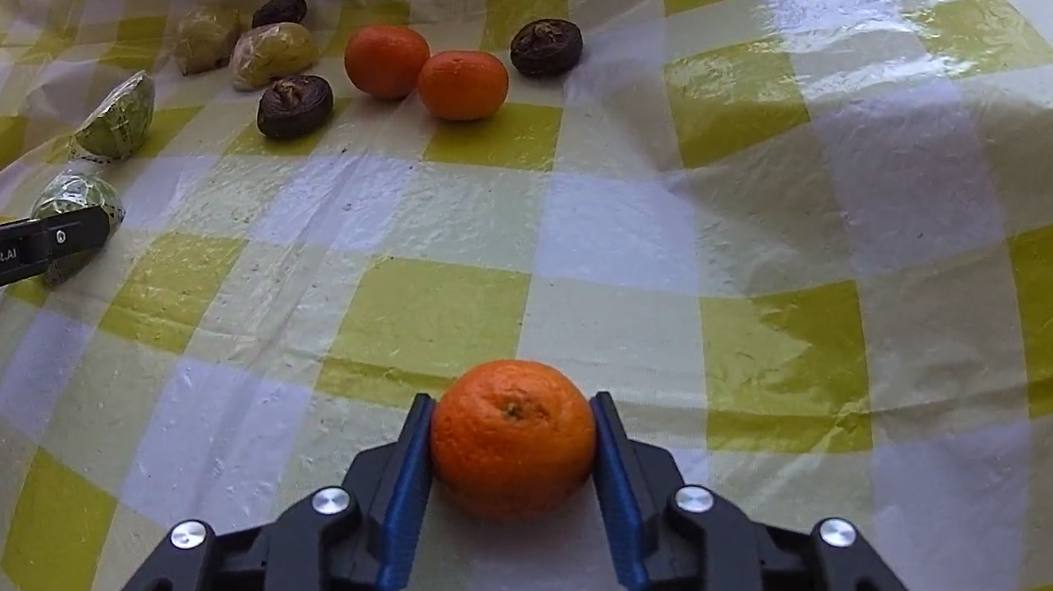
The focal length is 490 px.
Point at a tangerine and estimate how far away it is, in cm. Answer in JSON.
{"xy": [512, 437], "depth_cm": 9.6}
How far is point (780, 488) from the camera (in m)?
0.12
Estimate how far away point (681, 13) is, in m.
0.22
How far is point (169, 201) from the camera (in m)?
0.20
